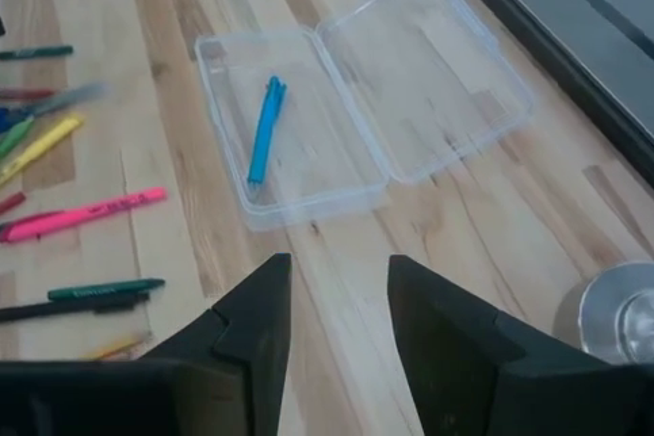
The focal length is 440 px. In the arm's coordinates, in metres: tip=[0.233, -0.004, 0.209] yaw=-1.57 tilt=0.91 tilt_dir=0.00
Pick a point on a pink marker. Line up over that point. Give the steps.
Pink marker: at (37, 225)
Going straight down, the gripper lands at: (313, 397)
Gap right in the image ≈ -0.230 m
Gap up in the image ≈ 0.128 m
Image right, in the arm's axes = (cos(yaw), sin(yaw)) = (cos(-1.57), sin(-1.57)) = (0.001, -1.000)
Image up, in the arm's axes = (-sin(yaw), cos(yaw)) = (1.000, 0.001)
Move = gap right × image right + gap up × image up = -0.230 × (0.001, -1.000) + 0.128 × (1.000, 0.001) = (0.128, 0.230) m
Goal = tip + move = (0.233, -0.004) + (0.128, 0.230) = (0.361, 0.226) m
Length of the move = √(0.128² + 0.230²) = 0.263 m
Lined up before the move (within 0.02 m)? 0.263 ≥ 0.02, so no
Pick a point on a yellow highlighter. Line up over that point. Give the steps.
Yellow highlighter: at (34, 150)
Going straight down, the gripper lands at: (313, 397)
Gap right in the image ≈ -0.258 m
Gap up in the image ≈ 0.206 m
Image right, in the arm's axes = (cos(yaw), sin(yaw)) = (cos(-1.57), sin(-1.57)) = (0.001, -1.000)
Image up, in the arm's axes = (-sin(yaw), cos(yaw)) = (1.000, 0.001)
Move = gap right × image right + gap up × image up = -0.258 × (0.001, -1.000) + 0.206 × (1.000, 0.001) = (0.206, 0.258) m
Goal = tip + move = (0.233, -0.004) + (0.206, 0.258) = (0.439, 0.254) m
Length of the move = √(0.206² + 0.258²) = 0.330 m
Lined up before the move (within 0.02 m)? 0.330 ≥ 0.02, so no
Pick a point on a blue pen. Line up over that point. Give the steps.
Blue pen: at (275, 96)
Going straight down, the gripper lands at: (313, 397)
Gap right in the image ≈ -0.036 m
Gap up in the image ≈ 0.271 m
Image right, in the arm's axes = (cos(yaw), sin(yaw)) = (cos(-1.57), sin(-1.57)) = (0.001, -1.000)
Image up, in the arm's axes = (-sin(yaw), cos(yaw)) = (1.000, 0.001)
Move = gap right × image right + gap up × image up = -0.036 × (0.001, -1.000) + 0.271 × (1.000, 0.001) = (0.271, 0.036) m
Goal = tip + move = (0.233, -0.004) + (0.271, 0.036) = (0.504, 0.032) m
Length of the move = √(0.271² + 0.036²) = 0.273 m
Lined up before the move (within 0.02 m)? 0.273 ≥ 0.02, so no
